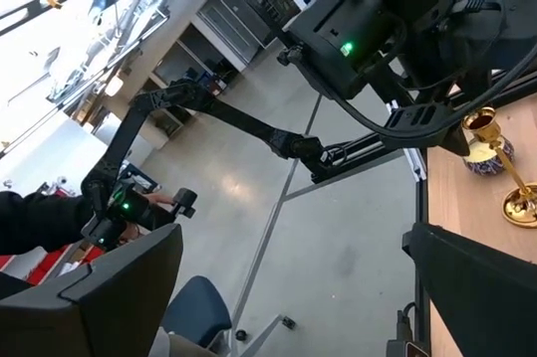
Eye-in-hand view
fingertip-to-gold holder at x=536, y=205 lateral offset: Right: 32 cm.
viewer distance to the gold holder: 39 cm.
